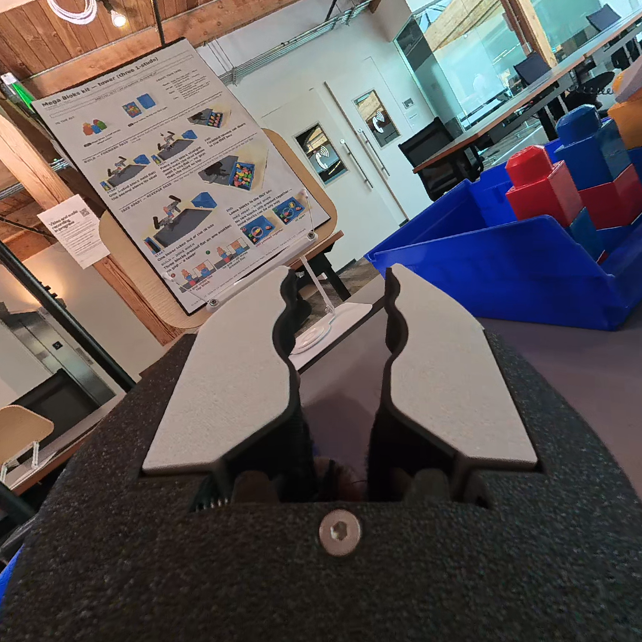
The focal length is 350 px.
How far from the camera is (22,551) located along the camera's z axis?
5.7 centimetres

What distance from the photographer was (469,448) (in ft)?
0.213

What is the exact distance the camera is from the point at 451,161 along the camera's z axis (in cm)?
239.6

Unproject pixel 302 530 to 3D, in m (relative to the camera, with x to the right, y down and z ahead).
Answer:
(-0.002, 0.030, 0.053)

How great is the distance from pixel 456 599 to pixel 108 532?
51 millimetres

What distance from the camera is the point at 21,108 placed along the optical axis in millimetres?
2955

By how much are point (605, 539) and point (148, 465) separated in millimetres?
76

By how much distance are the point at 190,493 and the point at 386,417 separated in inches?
1.55

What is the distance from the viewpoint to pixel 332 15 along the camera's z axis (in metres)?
4.601

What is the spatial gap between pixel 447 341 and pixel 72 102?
2.475ft

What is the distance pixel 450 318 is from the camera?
0.095 m

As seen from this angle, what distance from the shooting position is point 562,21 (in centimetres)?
421.7

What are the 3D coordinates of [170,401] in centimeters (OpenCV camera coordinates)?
(-3.2, 1.7, 7.9)

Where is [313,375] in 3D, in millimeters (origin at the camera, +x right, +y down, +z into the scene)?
(-7, 74, 503)

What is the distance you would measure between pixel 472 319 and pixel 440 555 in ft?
0.202

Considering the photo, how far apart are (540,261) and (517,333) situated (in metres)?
0.086

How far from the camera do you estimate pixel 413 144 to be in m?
2.963

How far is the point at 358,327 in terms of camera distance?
1.827ft
